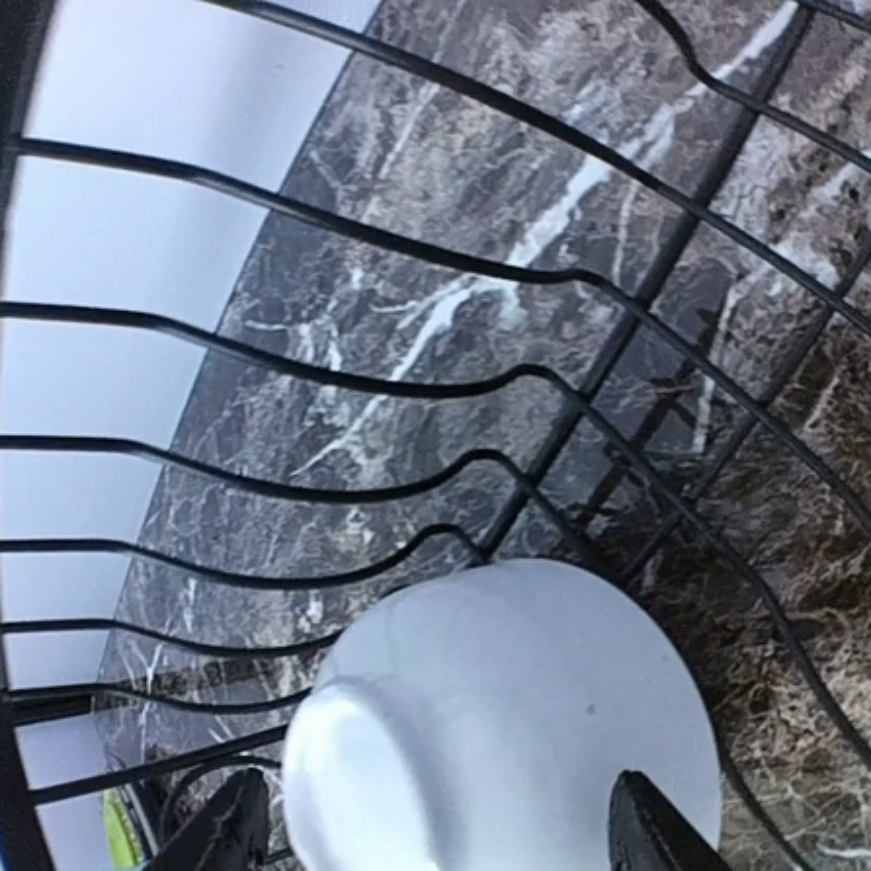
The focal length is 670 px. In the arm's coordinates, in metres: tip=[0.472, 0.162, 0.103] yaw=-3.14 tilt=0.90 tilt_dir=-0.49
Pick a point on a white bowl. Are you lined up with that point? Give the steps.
White bowl: at (475, 719)
Spot straight below the gripper: (527, 764)
Error right in the picture: about -0.010 m
Error up in the picture: about 0.006 m
Picture right, in the arm's axes = (cos(yaw), sin(yaw)) = (cos(-3.14), sin(-3.14)) = (-1.000, -0.002)
Picture up, in the arm's axes = (-sin(yaw), cos(yaw)) = (0.002, -1.000)
Move = error right * picture right + error up * picture up = -0.010 * (-1.000, -0.002) + 0.006 * (0.002, -1.000) = (0.010, -0.006) m
Target = tip + move = (0.472, 0.162) + (0.010, -0.006) = (0.482, 0.156) m
Length of the move = sqrt(0.010^2 + (-0.006)^2) = 0.012 m
Lined up (within 0.02 m)? 0.012 < 0.02, so yes
